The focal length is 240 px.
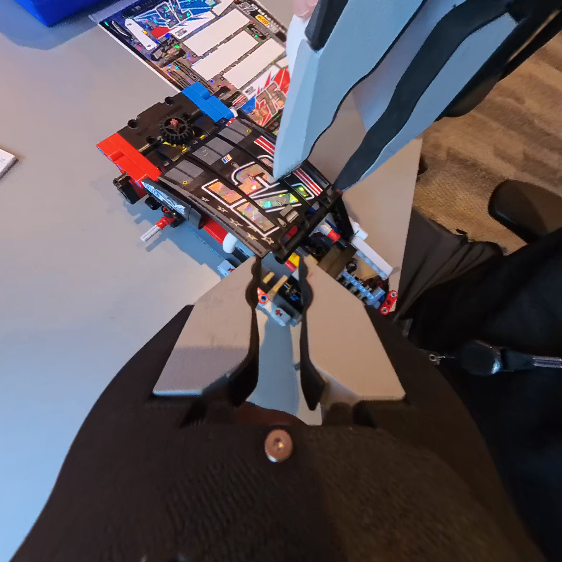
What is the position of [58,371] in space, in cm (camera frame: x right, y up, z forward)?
(-15.3, -6.2, 16.2)

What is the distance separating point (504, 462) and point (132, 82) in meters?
0.464

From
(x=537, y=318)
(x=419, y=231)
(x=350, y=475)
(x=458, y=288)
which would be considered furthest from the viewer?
(x=419, y=231)

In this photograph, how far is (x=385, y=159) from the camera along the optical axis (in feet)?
0.455

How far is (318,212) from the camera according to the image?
15.5 cm

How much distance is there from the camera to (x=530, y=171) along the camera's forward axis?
136.7 cm

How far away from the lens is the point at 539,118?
4.881 ft

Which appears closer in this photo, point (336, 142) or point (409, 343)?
point (409, 343)

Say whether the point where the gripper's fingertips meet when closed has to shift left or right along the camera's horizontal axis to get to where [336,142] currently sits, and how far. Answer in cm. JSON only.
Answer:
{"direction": "right", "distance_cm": 6.1}

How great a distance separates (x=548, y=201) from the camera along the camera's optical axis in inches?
13.33

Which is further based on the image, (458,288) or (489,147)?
(489,147)

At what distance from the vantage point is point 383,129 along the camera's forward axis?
131 mm

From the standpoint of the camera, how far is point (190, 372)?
0.069m

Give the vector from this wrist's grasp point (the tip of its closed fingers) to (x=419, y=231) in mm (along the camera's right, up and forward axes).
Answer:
(221, 64, 224)

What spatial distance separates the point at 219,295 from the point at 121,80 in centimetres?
25.4

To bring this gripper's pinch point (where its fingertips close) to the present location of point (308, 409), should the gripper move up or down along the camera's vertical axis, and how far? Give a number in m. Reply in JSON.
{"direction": "down", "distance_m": 0.119}

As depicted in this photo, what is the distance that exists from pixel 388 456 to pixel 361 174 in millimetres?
142

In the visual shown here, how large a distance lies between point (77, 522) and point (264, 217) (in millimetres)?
133

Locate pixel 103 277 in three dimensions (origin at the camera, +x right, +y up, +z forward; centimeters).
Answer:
(-13.6, 0.3, 18.0)

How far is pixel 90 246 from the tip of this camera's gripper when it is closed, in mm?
151

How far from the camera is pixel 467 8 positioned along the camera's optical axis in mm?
94

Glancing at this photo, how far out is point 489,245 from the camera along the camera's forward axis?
356 mm

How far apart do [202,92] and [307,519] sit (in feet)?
0.777

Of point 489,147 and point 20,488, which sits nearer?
point 20,488

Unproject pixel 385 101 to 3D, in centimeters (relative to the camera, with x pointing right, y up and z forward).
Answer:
(5.9, 10.2, 13.4)

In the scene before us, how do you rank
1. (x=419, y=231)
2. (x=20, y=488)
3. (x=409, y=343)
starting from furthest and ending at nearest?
(x=419, y=231), (x=20, y=488), (x=409, y=343)

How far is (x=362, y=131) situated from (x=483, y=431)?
1.047 feet
